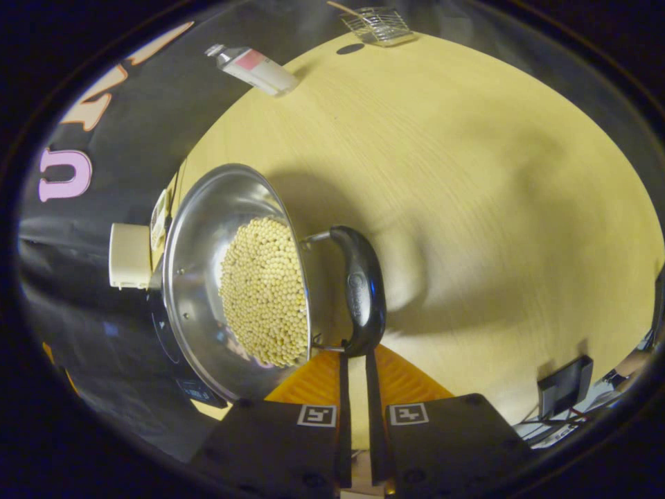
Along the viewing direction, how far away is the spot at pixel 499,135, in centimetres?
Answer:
12.7 centimetres
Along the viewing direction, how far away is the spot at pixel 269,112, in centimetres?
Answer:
29.4 centimetres
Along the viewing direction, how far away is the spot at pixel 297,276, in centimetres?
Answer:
21.6 centimetres
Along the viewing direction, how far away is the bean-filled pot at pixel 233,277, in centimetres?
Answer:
26.9 centimetres
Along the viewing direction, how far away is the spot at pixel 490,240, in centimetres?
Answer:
13.2 centimetres
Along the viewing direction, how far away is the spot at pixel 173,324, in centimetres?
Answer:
23.7 centimetres
